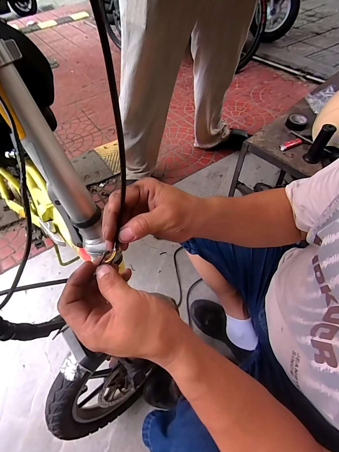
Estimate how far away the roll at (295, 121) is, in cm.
78.6
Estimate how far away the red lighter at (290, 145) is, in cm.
73.9
